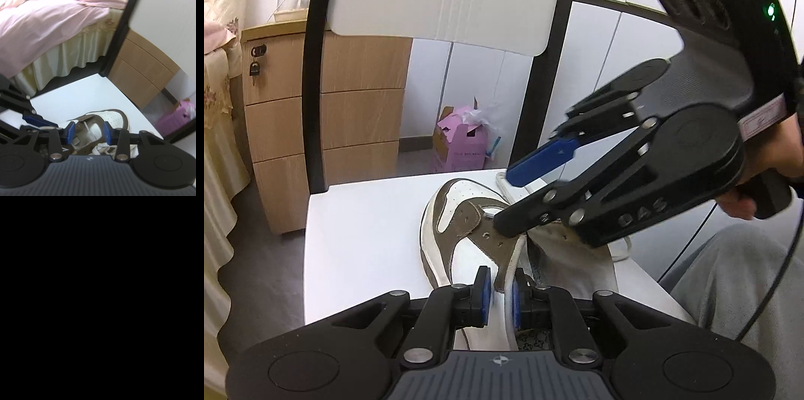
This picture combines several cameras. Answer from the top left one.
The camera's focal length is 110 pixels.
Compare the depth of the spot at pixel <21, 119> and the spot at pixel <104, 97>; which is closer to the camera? spot at pixel <21, 119>
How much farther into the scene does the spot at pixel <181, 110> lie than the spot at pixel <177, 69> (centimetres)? 11.8
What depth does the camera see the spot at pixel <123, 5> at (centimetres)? 59.2
